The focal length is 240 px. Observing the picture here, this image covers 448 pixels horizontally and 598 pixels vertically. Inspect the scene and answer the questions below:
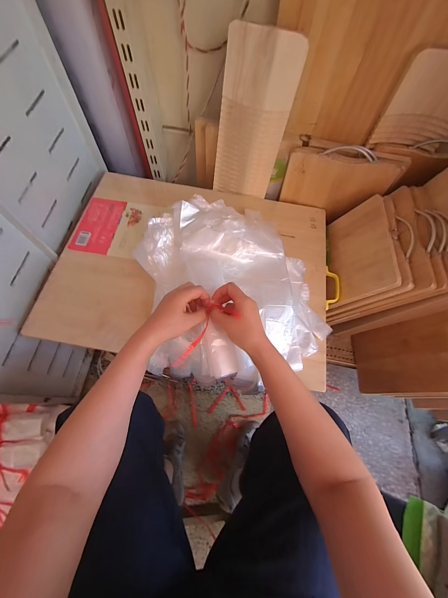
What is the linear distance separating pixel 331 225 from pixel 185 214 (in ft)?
1.417

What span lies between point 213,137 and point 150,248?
35.6 centimetres

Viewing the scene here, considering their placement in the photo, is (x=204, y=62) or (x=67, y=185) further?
(x=67, y=185)

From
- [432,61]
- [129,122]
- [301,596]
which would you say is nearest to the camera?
[301,596]

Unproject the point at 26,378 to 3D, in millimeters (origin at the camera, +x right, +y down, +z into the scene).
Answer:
(-487, 195, 604)

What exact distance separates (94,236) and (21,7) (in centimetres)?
42.1

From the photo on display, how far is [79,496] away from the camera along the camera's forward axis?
283mm

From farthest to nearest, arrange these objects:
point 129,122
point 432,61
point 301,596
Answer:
point 129,122 → point 432,61 → point 301,596

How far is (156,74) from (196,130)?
0.158 m

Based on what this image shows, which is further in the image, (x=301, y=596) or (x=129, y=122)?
(x=129, y=122)

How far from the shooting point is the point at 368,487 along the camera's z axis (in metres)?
0.305

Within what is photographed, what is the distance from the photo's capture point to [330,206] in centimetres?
70.8

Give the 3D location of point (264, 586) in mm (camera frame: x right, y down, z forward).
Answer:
(58, 409, 349)

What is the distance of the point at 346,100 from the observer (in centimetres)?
56.9

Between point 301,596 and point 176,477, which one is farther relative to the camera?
point 176,477

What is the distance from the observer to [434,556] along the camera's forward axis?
431 mm

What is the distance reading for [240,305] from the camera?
39.9 centimetres

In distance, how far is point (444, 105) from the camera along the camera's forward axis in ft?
1.692

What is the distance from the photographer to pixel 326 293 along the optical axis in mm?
612

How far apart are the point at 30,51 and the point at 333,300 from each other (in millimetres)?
830

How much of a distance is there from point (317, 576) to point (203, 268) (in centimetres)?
50.7

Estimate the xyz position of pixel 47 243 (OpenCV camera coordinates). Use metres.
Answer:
(-0.439, -0.138, 0.607)

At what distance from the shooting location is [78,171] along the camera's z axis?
0.682 m
